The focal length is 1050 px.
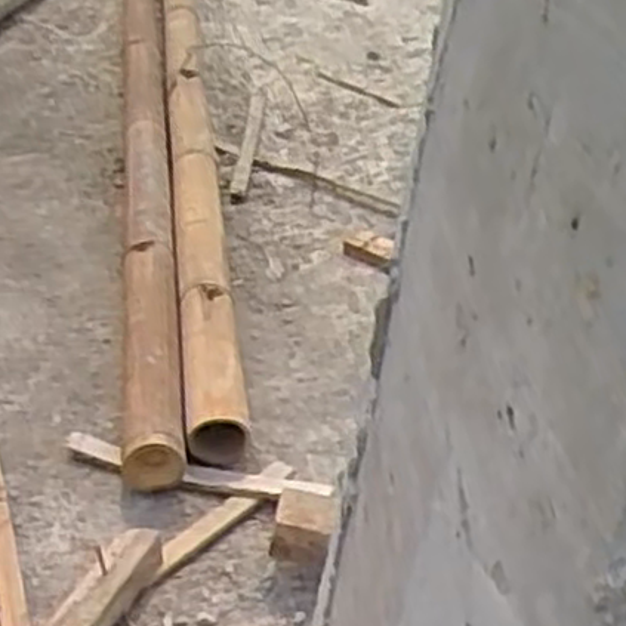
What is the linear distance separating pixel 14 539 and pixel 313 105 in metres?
1.184

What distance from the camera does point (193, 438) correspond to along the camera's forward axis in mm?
1031

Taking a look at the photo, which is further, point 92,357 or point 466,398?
point 92,357

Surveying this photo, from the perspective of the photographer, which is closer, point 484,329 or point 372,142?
point 484,329

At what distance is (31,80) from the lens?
1.833m

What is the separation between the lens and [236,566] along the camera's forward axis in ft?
3.128

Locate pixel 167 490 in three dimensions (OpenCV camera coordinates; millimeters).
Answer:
(-140, 171, 1009)

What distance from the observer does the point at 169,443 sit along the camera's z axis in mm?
979

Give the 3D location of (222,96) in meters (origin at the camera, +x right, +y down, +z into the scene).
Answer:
(-0.166, -0.396, 1.919)

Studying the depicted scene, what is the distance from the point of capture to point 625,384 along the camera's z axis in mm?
240

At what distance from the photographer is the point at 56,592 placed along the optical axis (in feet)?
2.944

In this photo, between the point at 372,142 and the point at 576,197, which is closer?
the point at 576,197

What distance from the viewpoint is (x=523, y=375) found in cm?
30.6

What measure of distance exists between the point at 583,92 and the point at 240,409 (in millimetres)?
787

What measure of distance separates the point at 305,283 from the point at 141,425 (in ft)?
1.480

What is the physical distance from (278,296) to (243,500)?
15.66 inches

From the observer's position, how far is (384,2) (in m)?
2.470

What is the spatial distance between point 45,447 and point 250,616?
280 mm

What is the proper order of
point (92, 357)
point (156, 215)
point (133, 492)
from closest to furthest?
point (133, 492) → point (92, 357) → point (156, 215)

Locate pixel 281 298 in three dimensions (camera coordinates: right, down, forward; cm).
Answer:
(-4.0, -1.9, 134.8)

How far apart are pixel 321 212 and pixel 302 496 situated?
71.5cm

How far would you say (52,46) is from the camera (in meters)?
1.978

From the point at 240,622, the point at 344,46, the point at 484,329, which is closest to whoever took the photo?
the point at 484,329
